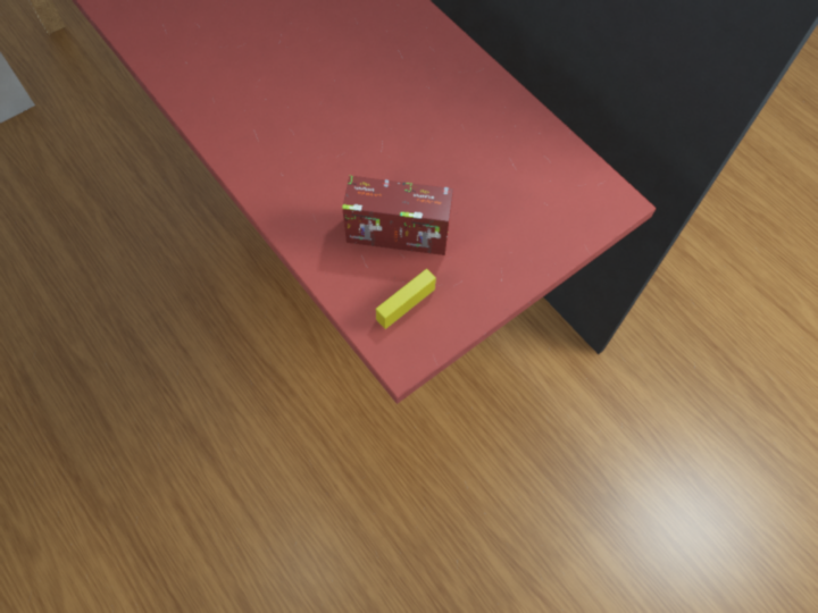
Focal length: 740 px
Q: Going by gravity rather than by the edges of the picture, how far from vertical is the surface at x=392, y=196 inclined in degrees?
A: 90 degrees
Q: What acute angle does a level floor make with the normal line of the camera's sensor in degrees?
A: 64 degrees
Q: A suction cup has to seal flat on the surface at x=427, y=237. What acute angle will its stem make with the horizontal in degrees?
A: 0 degrees
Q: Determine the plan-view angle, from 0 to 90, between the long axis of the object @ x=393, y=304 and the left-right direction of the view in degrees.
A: 42 degrees
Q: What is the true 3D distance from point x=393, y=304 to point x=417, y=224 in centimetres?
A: 12.6 cm
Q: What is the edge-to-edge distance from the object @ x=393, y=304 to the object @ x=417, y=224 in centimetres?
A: 4.9 cm
